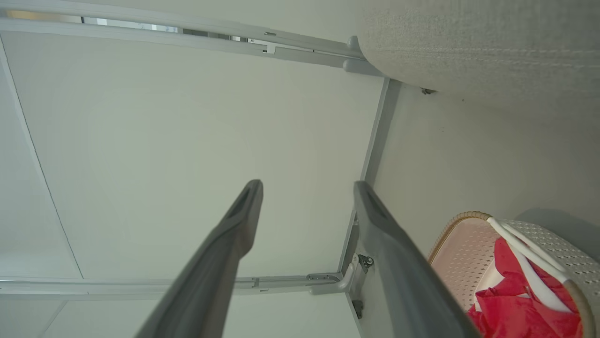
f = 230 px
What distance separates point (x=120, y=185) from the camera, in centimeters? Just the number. 82
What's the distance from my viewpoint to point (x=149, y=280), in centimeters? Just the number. 101
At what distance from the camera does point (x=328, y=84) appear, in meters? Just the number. 0.78
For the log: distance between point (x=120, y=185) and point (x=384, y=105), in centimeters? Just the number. 103
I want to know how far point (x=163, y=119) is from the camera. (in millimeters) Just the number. 757
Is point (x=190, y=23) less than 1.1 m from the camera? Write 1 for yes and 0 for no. 1
